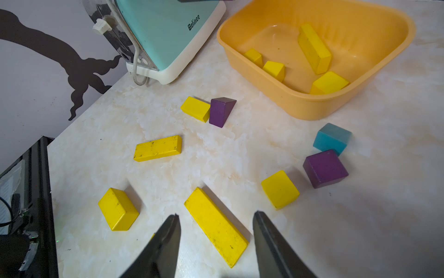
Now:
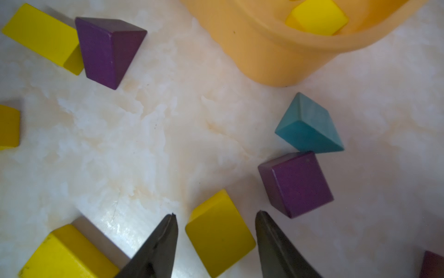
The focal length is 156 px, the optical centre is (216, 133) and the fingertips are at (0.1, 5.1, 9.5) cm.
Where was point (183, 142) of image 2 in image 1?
[256, 151]
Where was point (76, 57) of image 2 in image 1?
[207, 114]
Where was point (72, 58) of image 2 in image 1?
[205, 115]
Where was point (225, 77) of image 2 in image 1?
[279, 118]
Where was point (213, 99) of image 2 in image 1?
[272, 129]
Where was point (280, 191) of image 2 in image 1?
[313, 169]
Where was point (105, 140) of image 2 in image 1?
[217, 151]
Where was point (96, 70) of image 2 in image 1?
[214, 119]
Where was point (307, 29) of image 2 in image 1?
[323, 90]
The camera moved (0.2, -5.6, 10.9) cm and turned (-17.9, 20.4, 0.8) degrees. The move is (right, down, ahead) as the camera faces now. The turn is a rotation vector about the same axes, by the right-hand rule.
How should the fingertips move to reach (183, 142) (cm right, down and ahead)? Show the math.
Match in image 1: (256, 151)
Lens distortion: small
With the camera's turn undone = (256, 151) rotated by (17.9, -20.4, -0.8) degrees = (199, 101)
Shift in y = 101 - 142 = -41 px
Pixels from centre = 101 - 133 = -32 px
Depth = (focal length × move down - pixels from centre × move ahead) / shift = (156 × (-5.6) - (-32) × 10.9) / (-41) = (-873.6 - (-348.8)) / (-41) = -524.8 / (-41) = 12.8 cm
Right of the camera = (x - centre x) × depth / focal length = (183 - 216) × 12.8 / 156 = -2.7 cm
Down from the camera = (y - centre y) × depth / focal length = (142 - 133) × 12.8 / 156 = 0.7 cm
From the fingertips = (right, down, depth) - fingertips = (-2.7, 0.7, 12.8) - (0.1, 5.1, 9.5) = (-2.8, -4.4, 3.3) cm
Between the fingers? no
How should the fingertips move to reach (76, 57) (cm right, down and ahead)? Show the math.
Match in image 1: (207, 114)
Lens distortion: small
With the camera's turn undone = (207, 114) rotated by (17.9, -20.4, -0.8) degrees = (142, 56)
Shift in x = 142 - 76 = 66 px
Pixels from centre = 142 - 216 = -74 px
Depth = (focal length × move right - pixels from centre × move ahead) / shift = (156 × 0.2 - (-74) × 10.9) / 66 = (31.2 - (-806.6)) / 66 = 837.8 / 66 = 12.7 cm
Right of the camera ≈ -11.4 cm
Down from the camera ≈ -5.8 cm
From the fingertips = (right, down, depth) - fingertips = (-11.4, -5.8, 12.7) - (0.1, 5.1, 9.5) = (-11.5, -10.9, 3.2) cm
Between the fingers? no
